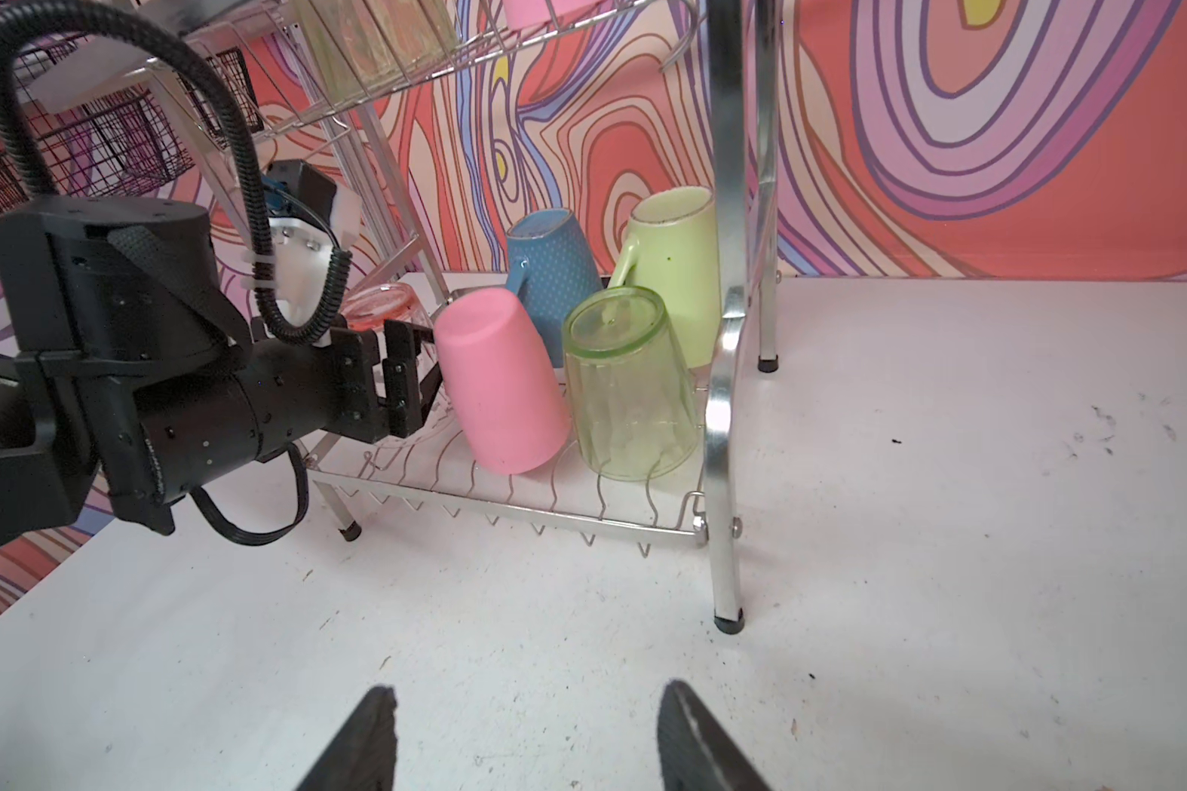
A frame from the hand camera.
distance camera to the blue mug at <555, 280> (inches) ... 15.4
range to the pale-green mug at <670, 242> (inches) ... 13.2
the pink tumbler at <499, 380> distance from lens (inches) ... 12.6
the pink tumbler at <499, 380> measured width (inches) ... 2.8
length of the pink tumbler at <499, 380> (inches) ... 4.7
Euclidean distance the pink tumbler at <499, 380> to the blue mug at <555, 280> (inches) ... 4.4
